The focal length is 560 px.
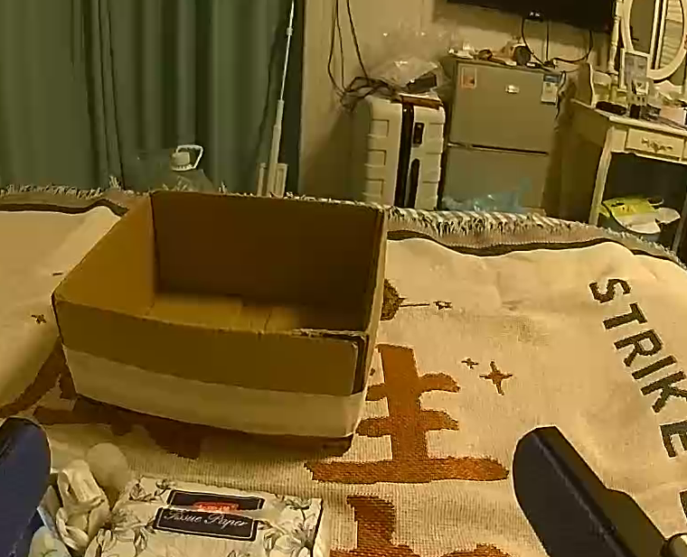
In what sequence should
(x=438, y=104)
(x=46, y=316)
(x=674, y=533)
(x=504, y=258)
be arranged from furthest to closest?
(x=438, y=104)
(x=504, y=258)
(x=46, y=316)
(x=674, y=533)

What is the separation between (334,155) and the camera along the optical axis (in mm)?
2231

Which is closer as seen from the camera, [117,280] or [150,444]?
[150,444]

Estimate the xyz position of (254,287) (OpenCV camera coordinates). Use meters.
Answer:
(-0.084, 0.009, 0.525)

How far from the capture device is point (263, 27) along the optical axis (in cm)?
205.6

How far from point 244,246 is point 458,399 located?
233mm

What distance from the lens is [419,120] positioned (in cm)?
177.5

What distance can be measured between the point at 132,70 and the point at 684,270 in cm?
211.7

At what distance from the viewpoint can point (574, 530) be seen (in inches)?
3.26

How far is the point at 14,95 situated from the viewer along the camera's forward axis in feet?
4.89

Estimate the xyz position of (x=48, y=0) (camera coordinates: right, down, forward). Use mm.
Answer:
(-1030, -999, 1608)

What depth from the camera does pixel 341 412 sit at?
0.36 meters

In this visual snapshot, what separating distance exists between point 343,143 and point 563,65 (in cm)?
98.1

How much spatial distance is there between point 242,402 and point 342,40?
6.443ft

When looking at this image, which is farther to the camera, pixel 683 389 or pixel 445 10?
pixel 445 10

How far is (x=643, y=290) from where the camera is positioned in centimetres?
52.9

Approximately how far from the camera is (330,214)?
1.591 ft
